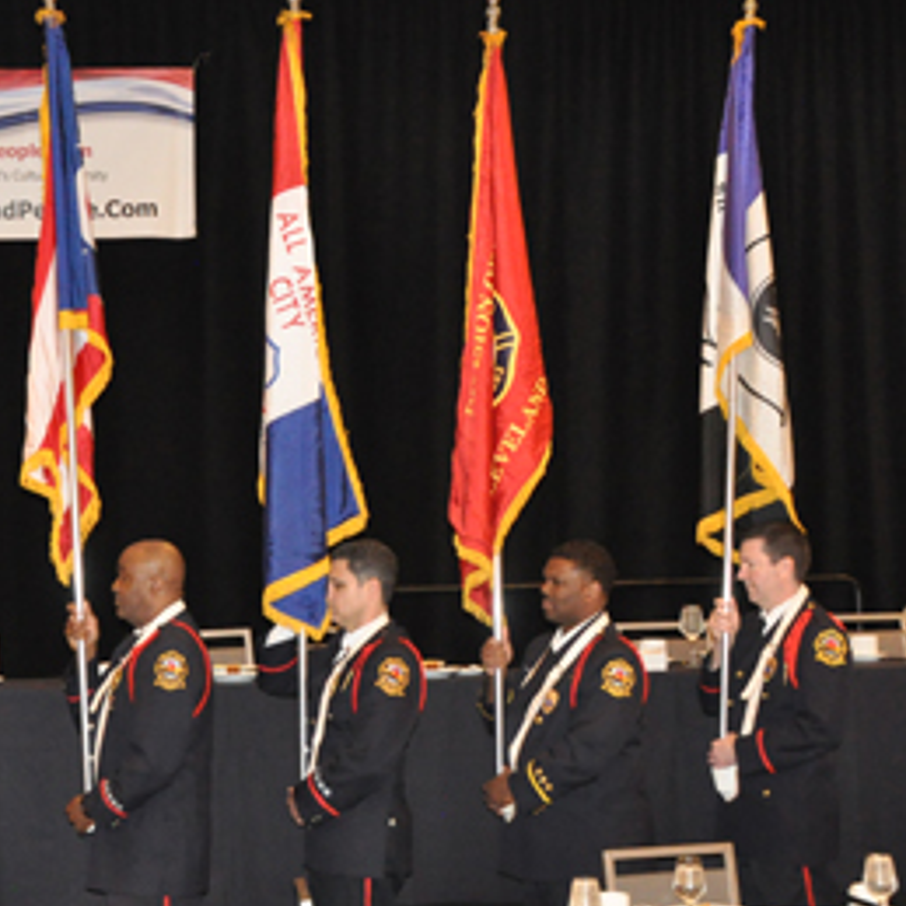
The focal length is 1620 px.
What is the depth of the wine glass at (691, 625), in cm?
671.9
